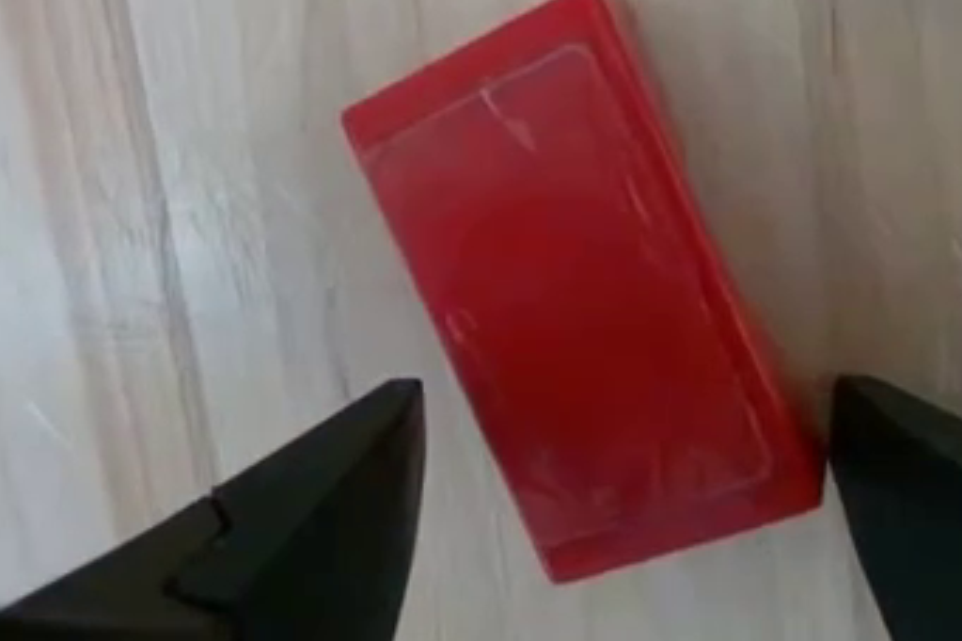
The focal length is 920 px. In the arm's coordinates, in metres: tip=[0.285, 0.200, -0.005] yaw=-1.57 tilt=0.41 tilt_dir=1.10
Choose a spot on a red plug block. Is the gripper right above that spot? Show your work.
Red plug block: at (655, 450)
Where the gripper would land: (643, 418)
Offset right in the image ≈ 0.005 m
Offset up in the image ≈ 0.001 m
Image right, in the arm's axes = (cos(yaw), sin(yaw)) = (cos(-1.57), sin(-1.57)) = (0.001, -1.000)
Image up, in the arm's axes = (-sin(yaw), cos(yaw)) = (1.000, 0.001)
Move = offset right * image right + offset up * image up = 0.005 * (0.001, -1.000) + 0.001 * (1.000, 0.001) = (0.001, -0.005) m
Target = tip + move = (0.285, 0.200) + (0.001, -0.005) = (0.286, 0.195) m
Distance to move = sqrt(0.001^2 + (-0.005)^2) = 0.005 m
Lined up (within 0.02 m)? 0.005 < 0.02, so yes
